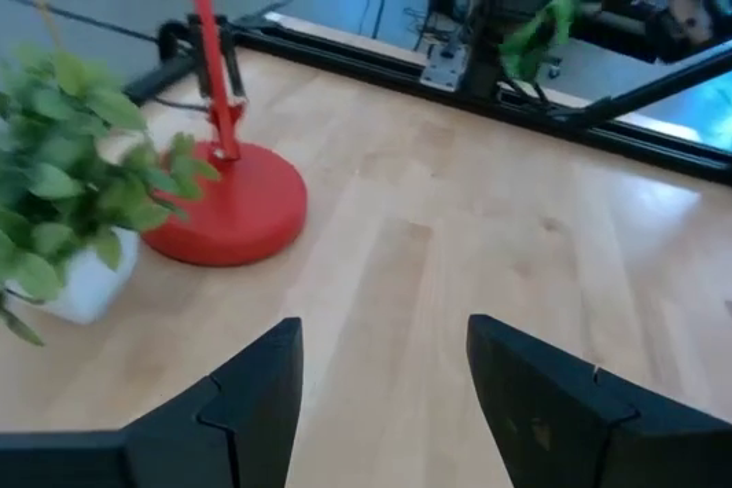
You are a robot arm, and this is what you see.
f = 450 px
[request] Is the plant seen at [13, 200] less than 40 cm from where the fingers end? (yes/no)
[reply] yes
